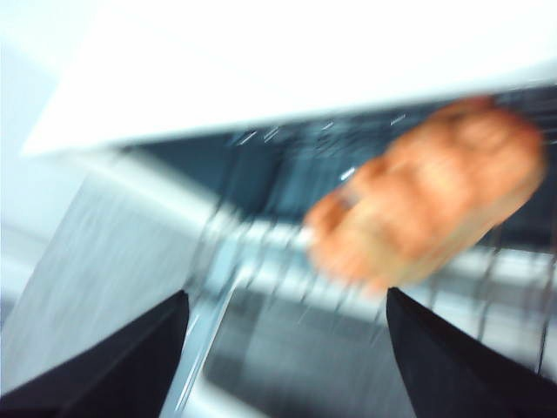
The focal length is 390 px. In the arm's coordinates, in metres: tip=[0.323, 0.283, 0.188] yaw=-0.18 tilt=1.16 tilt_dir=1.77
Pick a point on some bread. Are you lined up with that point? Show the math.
Bread: pixel (426, 205)
Going straight down, the gripper lands at: (472, 393)
Error right in the picture ≈ 0.037 m (as if seen from straight overhead; perspective puts the point's pixel left of the landing spot)
Error up in the picture ≈ 0.043 m
Picture right, in the arm's axes = (cos(yaw), sin(yaw)) = (cos(-0.18), sin(-0.18)) = (0.984, -0.179)
Picture up, in the arm's axes = (-sin(yaw), cos(yaw)) = (0.179, 0.984)
Move = error right × picture right + error up × picture up = 0.037 × (0.984, -0.179) + 0.043 × (0.179, 0.984) = (0.044, 0.036) m
Target = tip + move = (0.323, 0.283) + (0.044, 0.036) = (0.367, 0.319) m
Length of the move = √(0.044² + 0.036²) = 0.057 m
Lined up (within 0.02 m)? 0.057 ≥ 0.02, so no
